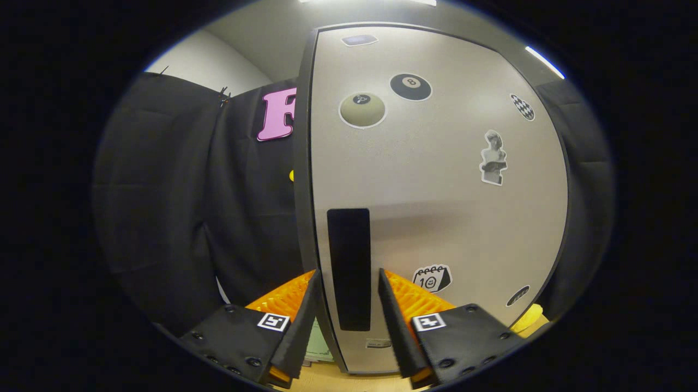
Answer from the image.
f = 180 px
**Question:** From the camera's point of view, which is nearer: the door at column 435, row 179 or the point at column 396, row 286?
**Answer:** The point at column 396, row 286

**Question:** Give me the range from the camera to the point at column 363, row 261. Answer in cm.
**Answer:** 13.3cm

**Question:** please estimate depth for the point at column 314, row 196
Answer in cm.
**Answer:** 13.6cm

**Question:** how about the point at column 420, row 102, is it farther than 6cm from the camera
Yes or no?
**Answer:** Yes

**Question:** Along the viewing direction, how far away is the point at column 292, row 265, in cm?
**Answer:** 61.8cm

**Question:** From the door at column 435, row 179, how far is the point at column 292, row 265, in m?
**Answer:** 0.652m

